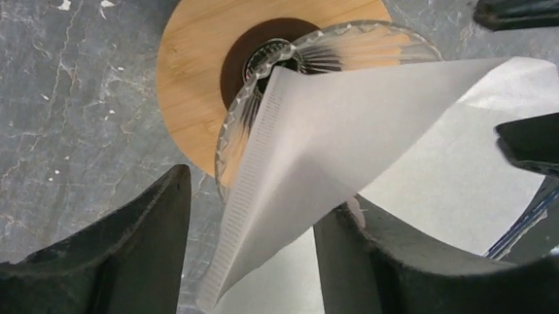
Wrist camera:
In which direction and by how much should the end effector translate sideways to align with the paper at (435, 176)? 7.0cm to the right.
